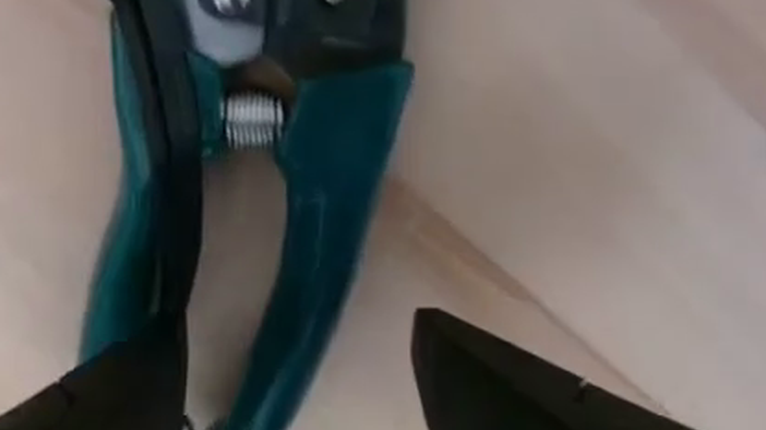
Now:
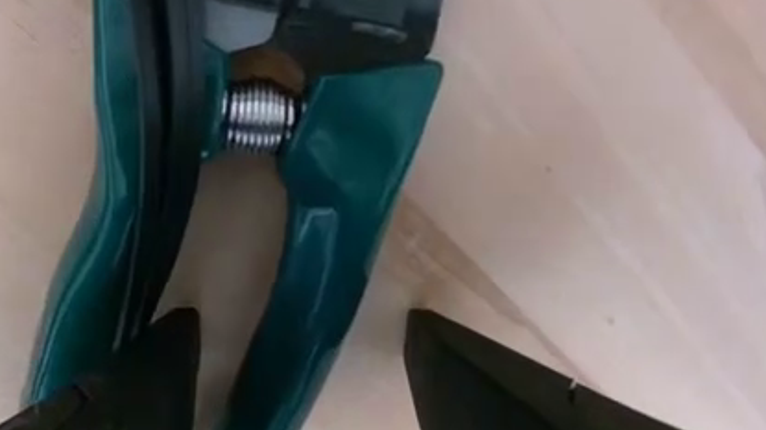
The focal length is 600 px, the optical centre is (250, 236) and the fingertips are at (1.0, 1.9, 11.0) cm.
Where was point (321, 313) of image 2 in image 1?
[315, 289]
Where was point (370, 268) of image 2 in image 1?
[359, 250]
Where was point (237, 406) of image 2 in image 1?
[250, 373]
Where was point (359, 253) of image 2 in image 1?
[347, 237]
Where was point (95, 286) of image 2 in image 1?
[127, 268]
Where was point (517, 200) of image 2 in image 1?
[506, 184]
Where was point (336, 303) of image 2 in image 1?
[328, 282]
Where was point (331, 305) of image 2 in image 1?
[323, 283]
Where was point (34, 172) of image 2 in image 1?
[76, 170]
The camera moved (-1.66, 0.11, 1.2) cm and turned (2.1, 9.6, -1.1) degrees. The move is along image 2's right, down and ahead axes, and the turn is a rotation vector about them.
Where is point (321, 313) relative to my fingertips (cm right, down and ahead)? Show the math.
Match in image 1: (315, 289)
Lens distortion: small
Corrected for the turn = (315, 289) rotated by (-2.1, -9.6, 1.1) degrees = (213, 311)
Shift in x = 213 - 321 = -108 px
Pixels from centre = 213 - 250 = -37 px
Depth = (focal length * move right - pixels from centre * move ahead) / shift = (600 * (-1.66) - (-37) * 1.2) / (-108) = (-996 - (-44.4)) / (-108) = -951.6 / (-108) = 8.8 cm
Right of the camera = (x - centre x) * depth / focal length = (321 - 250) * 8.8 / 600 = 1.0 cm
Down from the camera = (y - centre y) * depth / focal length = (313 - 236) * 8.8 / 600 = 1.1 cm
Offset = (right, down, depth) - fingertips = (1.0, 1.1, 8.8) - (1.0, 1.9, 11.0) = (0.0, -0.8, -2.2) cm
If I closed now, would that point be between the fingertips? maybe
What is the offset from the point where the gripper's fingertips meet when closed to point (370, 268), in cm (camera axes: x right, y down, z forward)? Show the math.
Match in image 1: (359, 250)
Lens distortion: small
Corrected for the turn = (359, 250) rotated by (-2.1, -9.6, 1.1) degrees = (257, 273)
Shift in x = 257 - 370 = -113 px
Pixels from centre = 257 - 250 = 7 px
Depth = (focal length * move right - pixels from centre * move ahead) / shift = (600 * (-1.66) - 7 * 1.2) / (-113) = (-996 - 8.4) / (-113) = -1004.4 / (-113) = 8.9 cm
Right of the camera = (x - centre x) * depth / focal length = (370 - 250) * 8.9 / 600 = 1.8 cm
Down from the camera = (y - centre y) * depth / focal length = (268 - 236) * 8.9 / 600 = 0.5 cm
Offset = (right, down, depth) - fingertips = (1.8, 0.5, 8.9) - (1.0, 1.9, 11.0) = (0.8, -1.4, -2.1) cm
If I closed now, would that point be between the fingertips? no
